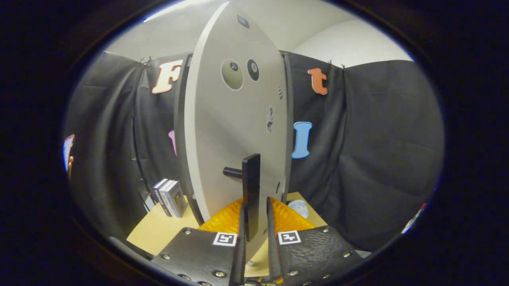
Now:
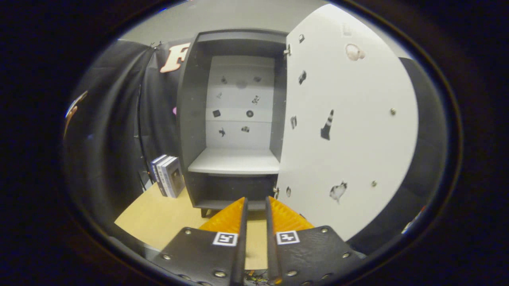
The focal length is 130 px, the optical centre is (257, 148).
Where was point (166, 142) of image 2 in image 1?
[165, 165]
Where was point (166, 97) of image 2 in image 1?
[161, 119]
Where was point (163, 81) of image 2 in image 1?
[156, 103]
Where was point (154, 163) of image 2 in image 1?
[156, 188]
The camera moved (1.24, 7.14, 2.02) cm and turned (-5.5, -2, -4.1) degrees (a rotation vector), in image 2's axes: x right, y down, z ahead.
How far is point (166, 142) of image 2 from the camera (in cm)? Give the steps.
Match in image 1: (165, 165)
Lens distortion: too large to triangulate
Estimated depth ≈ 80.5 cm
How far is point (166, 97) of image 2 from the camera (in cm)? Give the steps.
Match in image 1: (161, 119)
Lens distortion: too large to triangulate
Estimated depth ≈ 71.0 cm
